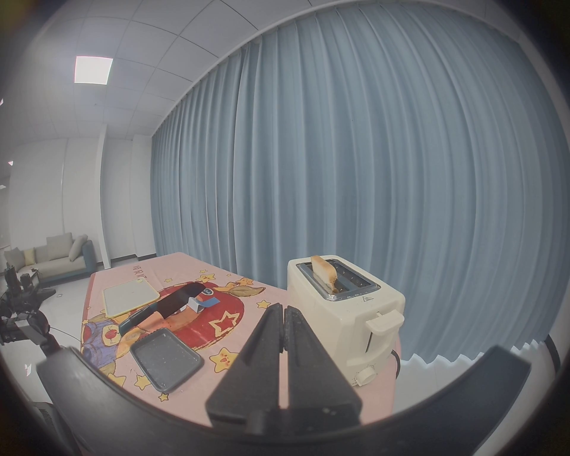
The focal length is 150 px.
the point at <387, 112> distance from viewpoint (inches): 24
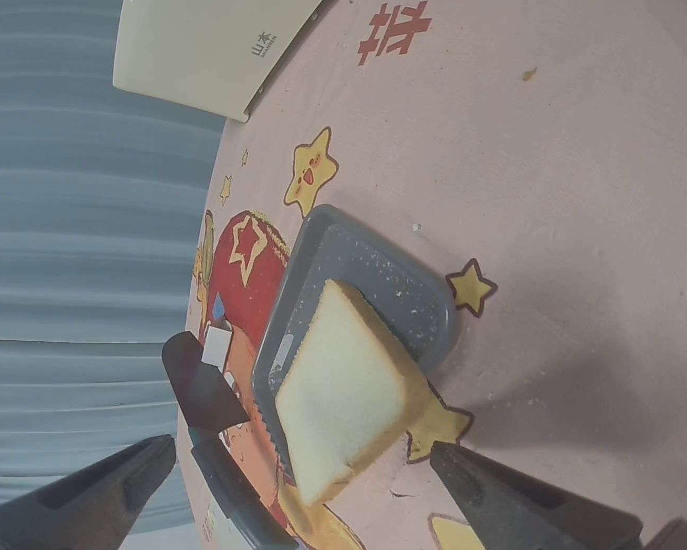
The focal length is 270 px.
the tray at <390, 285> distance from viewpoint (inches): 5
